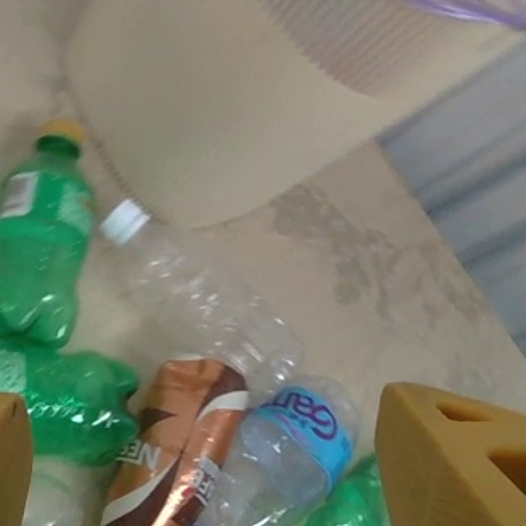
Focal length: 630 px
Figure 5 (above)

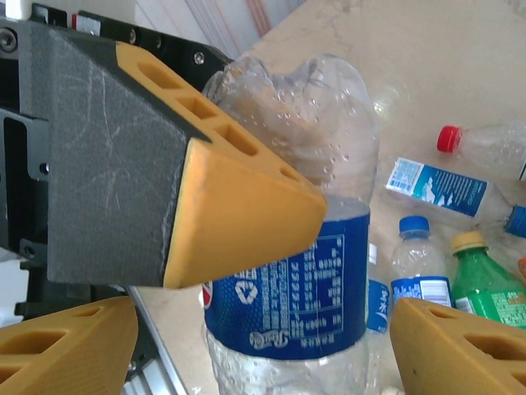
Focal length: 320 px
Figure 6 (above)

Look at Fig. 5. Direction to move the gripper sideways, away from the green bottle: right.
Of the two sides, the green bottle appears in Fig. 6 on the right.
